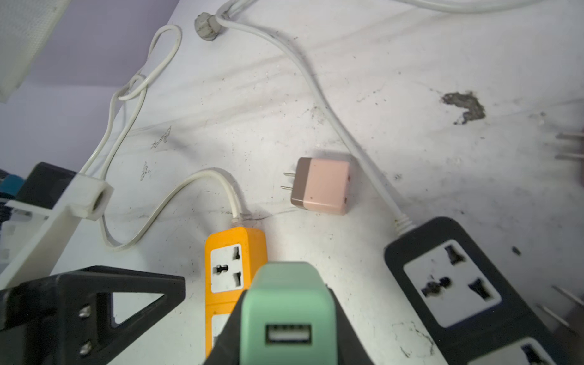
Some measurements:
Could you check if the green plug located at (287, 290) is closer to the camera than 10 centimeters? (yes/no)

yes

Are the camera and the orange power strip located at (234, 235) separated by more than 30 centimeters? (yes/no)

no

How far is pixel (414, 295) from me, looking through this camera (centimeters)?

13.2 centimeters

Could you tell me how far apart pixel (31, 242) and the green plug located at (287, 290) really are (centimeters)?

19.6 centimeters

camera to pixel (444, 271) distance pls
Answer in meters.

0.129 meters

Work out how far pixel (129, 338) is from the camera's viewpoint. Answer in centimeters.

15.3 centimeters

